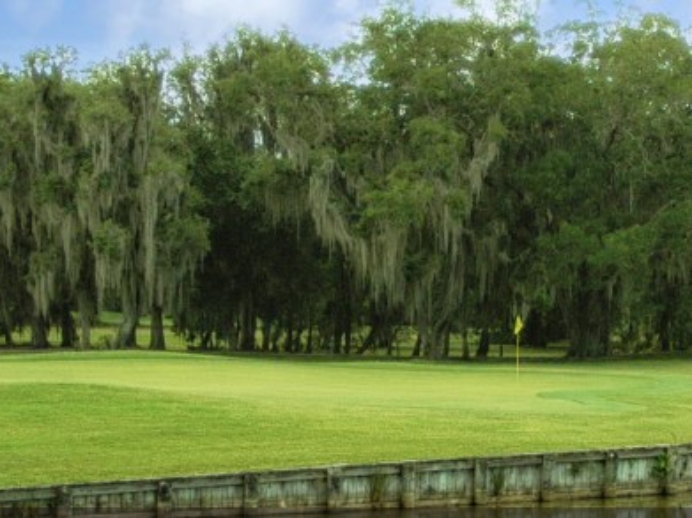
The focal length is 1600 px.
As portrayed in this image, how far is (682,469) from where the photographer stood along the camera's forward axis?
73.4ft

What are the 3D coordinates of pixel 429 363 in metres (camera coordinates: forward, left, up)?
(49.97, -2.59, -3.25)

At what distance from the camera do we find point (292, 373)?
4015cm

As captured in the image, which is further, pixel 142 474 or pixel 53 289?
pixel 53 289

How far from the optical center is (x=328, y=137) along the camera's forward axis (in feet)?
176

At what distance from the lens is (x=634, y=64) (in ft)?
171

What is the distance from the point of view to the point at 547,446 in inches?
910

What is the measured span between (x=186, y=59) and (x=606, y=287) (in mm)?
16354

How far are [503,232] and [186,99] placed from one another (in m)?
12.1

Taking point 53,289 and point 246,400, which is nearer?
point 246,400

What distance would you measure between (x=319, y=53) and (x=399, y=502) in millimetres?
36153

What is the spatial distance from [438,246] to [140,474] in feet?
108

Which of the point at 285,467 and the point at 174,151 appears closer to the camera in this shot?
the point at 285,467

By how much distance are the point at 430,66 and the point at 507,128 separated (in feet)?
11.0

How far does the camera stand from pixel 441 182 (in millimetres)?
50900

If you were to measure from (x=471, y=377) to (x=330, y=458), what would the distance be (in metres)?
19.7

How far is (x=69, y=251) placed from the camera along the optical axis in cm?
5233

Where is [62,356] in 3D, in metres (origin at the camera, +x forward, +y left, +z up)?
(46.71, 8.05, -2.78)

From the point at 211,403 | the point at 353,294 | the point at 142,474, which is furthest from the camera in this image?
the point at 353,294

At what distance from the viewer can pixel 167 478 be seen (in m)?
18.8

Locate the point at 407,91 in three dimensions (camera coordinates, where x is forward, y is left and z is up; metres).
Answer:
(53.06, -2.05, 5.56)

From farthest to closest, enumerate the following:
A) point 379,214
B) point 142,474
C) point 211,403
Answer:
point 379,214
point 211,403
point 142,474

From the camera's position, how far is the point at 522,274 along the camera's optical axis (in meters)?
53.8
